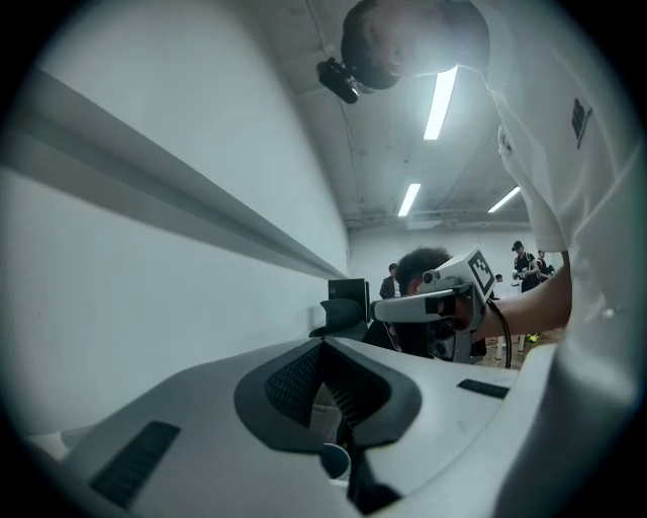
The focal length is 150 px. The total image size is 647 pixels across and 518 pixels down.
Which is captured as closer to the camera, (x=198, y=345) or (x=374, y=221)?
(x=198, y=345)

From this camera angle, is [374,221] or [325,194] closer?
[325,194]

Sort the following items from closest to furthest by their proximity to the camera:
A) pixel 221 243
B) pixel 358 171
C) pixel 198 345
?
pixel 198 345 → pixel 221 243 → pixel 358 171

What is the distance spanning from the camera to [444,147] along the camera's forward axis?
1.87 m

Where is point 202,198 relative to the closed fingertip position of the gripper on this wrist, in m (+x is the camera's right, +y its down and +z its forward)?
(-0.482, -0.289, 0.359)

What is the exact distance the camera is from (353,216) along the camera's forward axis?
394.3cm

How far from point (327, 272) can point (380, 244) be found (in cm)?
274.9

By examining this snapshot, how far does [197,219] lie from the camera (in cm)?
47.6

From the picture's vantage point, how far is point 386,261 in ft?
13.82

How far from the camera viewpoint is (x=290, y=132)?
1055 mm

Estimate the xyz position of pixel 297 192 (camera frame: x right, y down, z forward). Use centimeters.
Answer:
(-22.3, -52.8, 112.6)

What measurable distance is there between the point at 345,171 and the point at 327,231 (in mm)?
1429

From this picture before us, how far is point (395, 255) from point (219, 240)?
14.327ft

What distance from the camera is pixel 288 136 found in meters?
1.01

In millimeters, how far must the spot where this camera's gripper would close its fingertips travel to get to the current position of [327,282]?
2084

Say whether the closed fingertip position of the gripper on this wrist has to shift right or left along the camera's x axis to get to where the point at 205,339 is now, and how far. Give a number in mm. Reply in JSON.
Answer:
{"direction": "left", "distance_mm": 471}

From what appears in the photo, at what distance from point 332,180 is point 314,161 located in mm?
1079

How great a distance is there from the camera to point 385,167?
2.49 metres

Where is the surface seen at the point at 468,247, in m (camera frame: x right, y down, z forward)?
(4.301, -0.384, 3.618)

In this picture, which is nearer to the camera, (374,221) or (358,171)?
(358,171)

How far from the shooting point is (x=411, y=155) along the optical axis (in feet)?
7.12

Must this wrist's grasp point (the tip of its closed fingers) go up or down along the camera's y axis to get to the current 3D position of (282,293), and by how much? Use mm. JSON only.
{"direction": "down", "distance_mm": 182}

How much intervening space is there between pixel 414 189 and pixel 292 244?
3.15 metres

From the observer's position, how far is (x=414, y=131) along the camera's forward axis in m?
1.72

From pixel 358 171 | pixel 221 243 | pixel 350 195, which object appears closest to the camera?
pixel 221 243

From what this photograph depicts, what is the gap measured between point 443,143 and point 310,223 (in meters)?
2.70

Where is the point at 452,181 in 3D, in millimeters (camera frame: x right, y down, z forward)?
(2814, -1754, 2606)
